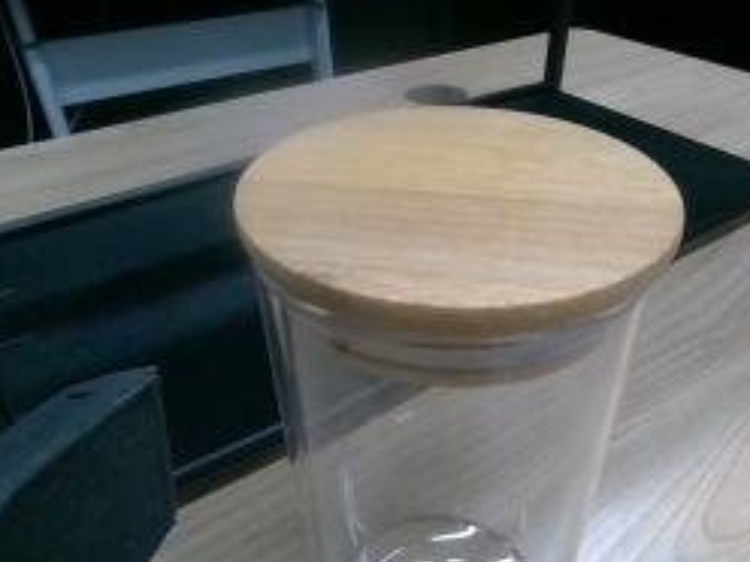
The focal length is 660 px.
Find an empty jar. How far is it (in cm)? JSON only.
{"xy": [461, 490], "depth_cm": 10.2}
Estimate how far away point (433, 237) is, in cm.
8.8
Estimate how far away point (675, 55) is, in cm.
61.0
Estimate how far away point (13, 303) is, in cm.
27.2
